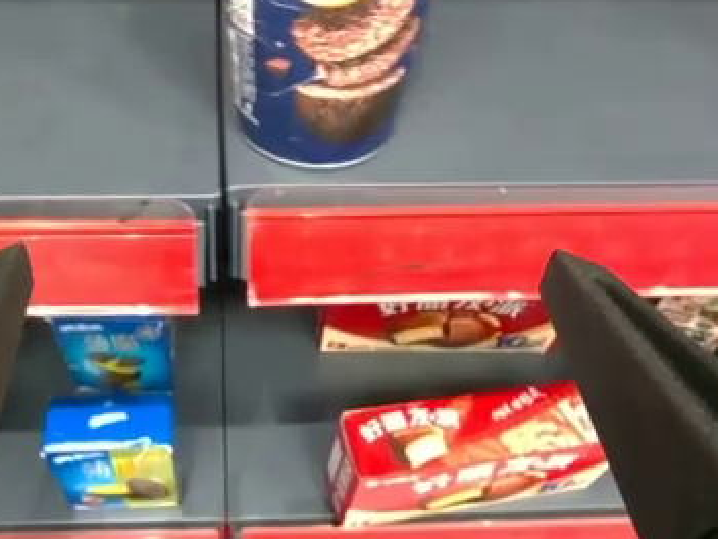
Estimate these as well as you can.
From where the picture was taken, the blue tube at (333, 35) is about 22.5 centimeters away.
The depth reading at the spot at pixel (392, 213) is 26.6 centimeters.
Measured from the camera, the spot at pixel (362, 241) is 26.7 centimeters away.
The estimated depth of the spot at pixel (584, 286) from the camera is 11.5 centimeters.
